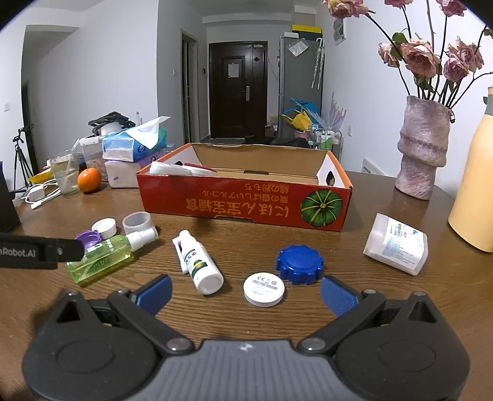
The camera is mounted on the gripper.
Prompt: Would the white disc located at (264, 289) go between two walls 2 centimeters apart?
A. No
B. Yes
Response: A.

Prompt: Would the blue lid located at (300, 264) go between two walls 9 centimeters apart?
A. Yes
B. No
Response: A.

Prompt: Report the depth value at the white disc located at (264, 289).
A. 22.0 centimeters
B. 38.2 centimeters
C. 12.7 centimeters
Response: A.

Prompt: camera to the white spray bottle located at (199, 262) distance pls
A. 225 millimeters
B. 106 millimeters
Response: A.

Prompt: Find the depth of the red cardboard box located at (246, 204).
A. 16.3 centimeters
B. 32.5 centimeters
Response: B.

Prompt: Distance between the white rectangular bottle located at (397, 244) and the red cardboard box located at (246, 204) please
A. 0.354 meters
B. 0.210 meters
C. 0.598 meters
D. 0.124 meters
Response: B.

